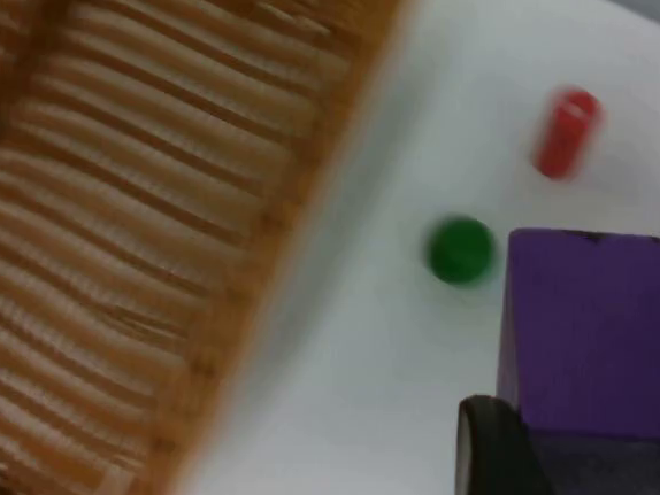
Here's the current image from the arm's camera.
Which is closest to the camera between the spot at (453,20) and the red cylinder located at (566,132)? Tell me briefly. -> Looks like the red cylinder located at (566,132).
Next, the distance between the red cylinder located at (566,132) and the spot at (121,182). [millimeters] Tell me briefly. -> It comes to 290 mm.
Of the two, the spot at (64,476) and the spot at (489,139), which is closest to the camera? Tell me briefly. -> It looks like the spot at (64,476) is nearer.
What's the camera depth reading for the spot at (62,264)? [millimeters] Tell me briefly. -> It's roughly 461 mm from the lens.
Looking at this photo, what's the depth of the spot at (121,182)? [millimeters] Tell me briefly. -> About 477 mm.
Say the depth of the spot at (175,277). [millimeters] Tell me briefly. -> Its depth is about 454 mm.
